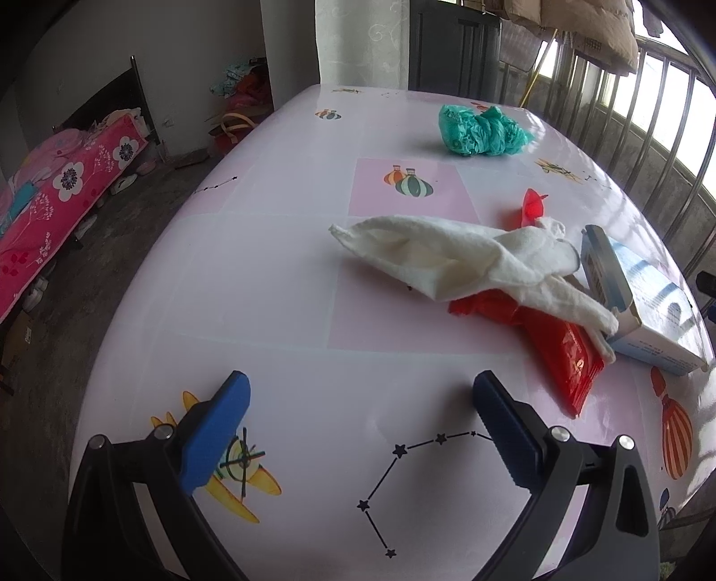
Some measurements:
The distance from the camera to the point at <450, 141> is 217 millimetres.
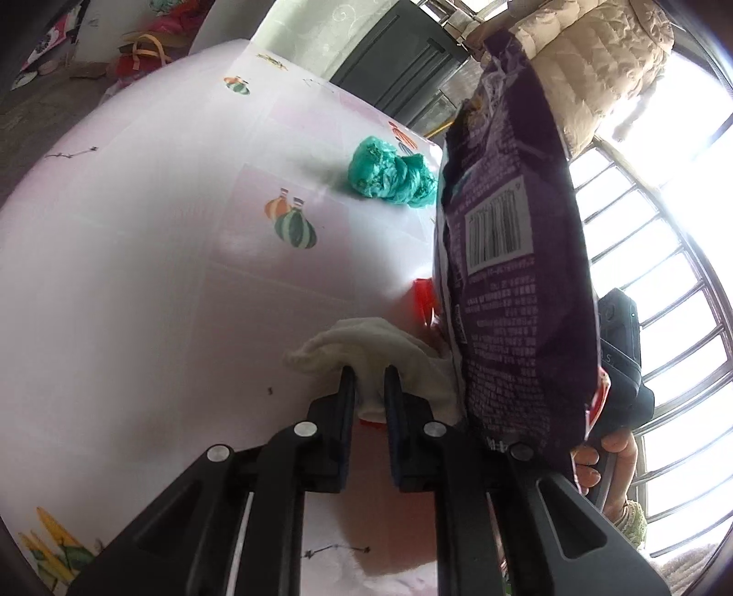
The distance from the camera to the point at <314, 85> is 349 millimetres.
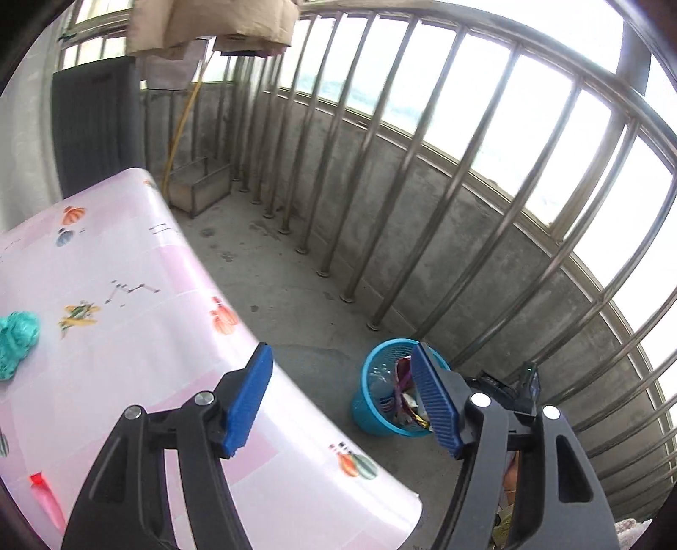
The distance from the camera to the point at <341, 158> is 816 millimetres.
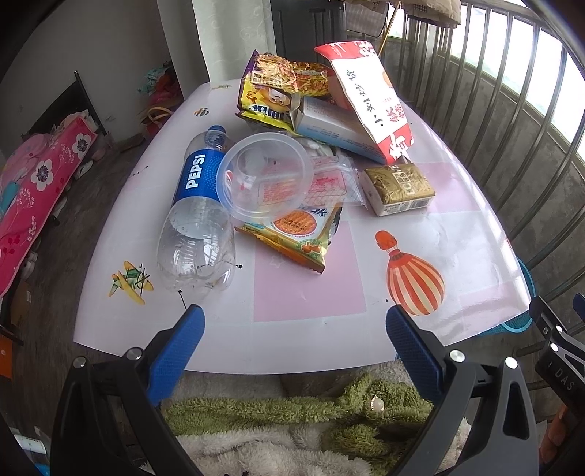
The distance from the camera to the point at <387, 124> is 227 millimetres.
